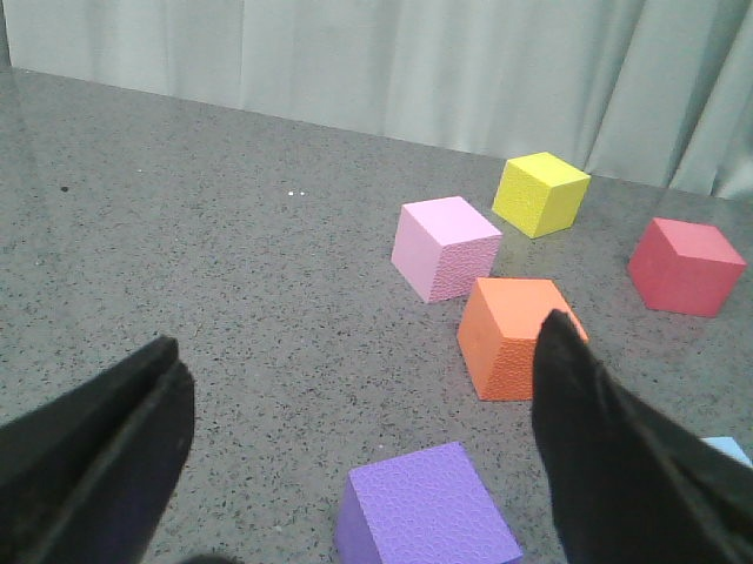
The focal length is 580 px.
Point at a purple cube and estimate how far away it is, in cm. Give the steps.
Position in the image: (424, 512)
Edges: (341, 502), (494, 502)
Size in the image = 494 − 341 = 153 px
Physical size ≈ 7.1 cm
Depth = focal length × physical size / size in the image = 580 × 7.1 / 153 = 26.9 cm
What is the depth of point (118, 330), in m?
0.393
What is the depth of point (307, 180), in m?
0.600
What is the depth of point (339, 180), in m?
0.611
